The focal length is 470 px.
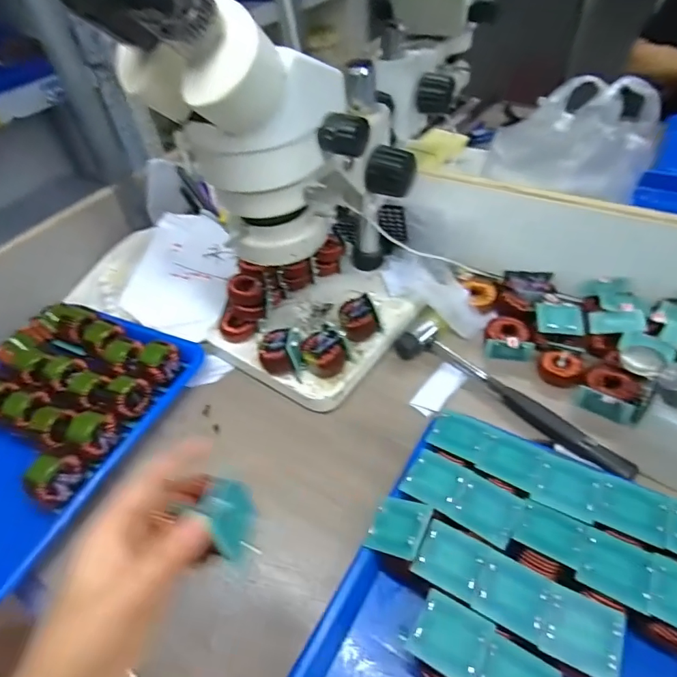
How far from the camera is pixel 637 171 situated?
614 millimetres

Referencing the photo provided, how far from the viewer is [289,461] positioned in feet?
1.524

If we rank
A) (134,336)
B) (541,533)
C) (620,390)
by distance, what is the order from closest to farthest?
(541,533)
(620,390)
(134,336)

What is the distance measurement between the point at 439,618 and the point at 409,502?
0.083 meters

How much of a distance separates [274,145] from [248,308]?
0.219 metres

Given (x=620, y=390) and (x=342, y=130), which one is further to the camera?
(x=620, y=390)

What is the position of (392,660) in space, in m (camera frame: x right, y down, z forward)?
(0.040, 0.237, 0.344)

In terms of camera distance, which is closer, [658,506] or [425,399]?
[658,506]

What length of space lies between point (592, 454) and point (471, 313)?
208 mm

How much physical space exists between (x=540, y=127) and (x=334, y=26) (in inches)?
69.52

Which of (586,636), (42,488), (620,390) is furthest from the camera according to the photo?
(620,390)

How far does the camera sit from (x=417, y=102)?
666mm

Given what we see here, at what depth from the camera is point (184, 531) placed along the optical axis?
246 mm

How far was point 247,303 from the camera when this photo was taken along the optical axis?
539 millimetres

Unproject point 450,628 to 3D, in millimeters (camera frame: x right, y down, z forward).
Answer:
(76, 196, 315)

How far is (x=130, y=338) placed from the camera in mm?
556

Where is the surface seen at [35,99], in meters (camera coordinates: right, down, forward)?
(-0.730, -0.576, 1.122)

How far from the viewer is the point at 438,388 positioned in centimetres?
51.9

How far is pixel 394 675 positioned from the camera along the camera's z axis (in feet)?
1.112

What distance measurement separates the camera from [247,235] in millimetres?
432

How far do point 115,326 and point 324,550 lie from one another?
1.219ft

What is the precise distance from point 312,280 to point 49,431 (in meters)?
0.348

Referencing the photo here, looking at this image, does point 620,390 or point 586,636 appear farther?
point 620,390
